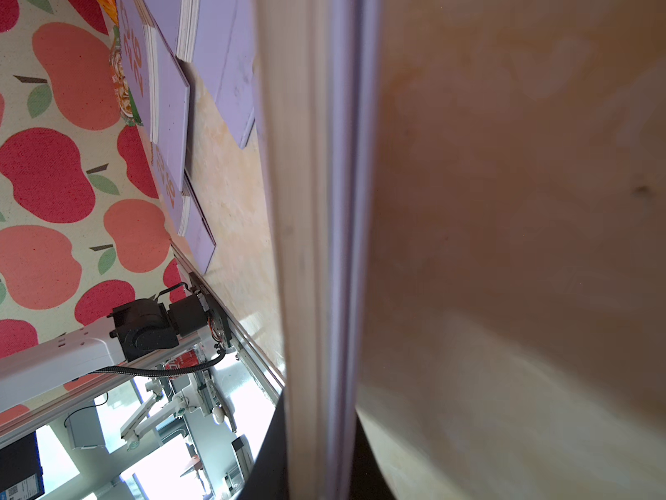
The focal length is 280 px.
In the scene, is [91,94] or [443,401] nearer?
[443,401]

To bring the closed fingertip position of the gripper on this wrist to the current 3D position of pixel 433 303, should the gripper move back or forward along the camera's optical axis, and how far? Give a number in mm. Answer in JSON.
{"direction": "forward", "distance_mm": 22}

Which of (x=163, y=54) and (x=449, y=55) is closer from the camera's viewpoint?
(x=449, y=55)

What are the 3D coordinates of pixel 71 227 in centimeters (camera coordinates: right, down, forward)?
(-60.8, -4.9, 60.1)

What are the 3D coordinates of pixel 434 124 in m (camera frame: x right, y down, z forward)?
(0.033, -0.038, 0.093)

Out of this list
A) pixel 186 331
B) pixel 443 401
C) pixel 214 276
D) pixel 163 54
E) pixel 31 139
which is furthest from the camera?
pixel 31 139

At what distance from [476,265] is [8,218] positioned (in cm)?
84.2

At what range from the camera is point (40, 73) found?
50.5 cm

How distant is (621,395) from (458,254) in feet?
0.17

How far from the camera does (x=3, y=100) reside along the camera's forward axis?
18.95 inches

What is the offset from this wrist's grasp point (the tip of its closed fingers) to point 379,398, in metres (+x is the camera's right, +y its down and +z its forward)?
(0.034, 0.034, 0.076)

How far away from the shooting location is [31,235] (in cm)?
55.8

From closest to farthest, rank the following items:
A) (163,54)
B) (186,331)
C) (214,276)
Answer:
(163,54), (214,276), (186,331)

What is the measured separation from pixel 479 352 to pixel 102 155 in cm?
81.0

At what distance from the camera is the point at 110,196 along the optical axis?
636 millimetres

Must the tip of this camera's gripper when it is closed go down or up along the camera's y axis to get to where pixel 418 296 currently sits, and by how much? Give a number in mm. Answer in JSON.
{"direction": "up", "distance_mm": 30}

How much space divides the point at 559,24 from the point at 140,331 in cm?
53.1

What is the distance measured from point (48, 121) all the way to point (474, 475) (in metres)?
0.84

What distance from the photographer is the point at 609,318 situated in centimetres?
7.8

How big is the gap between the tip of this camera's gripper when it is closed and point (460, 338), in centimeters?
6.1

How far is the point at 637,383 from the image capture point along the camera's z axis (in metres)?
0.08

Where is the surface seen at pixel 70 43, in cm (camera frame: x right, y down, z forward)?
(-54.2, -39.7, 52.4)

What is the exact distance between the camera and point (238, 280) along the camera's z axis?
0.33 m

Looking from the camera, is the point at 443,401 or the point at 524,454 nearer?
the point at 524,454

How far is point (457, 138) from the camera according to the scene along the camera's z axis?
0.293 ft

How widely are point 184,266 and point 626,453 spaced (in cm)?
74.4

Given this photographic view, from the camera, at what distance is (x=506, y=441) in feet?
0.38
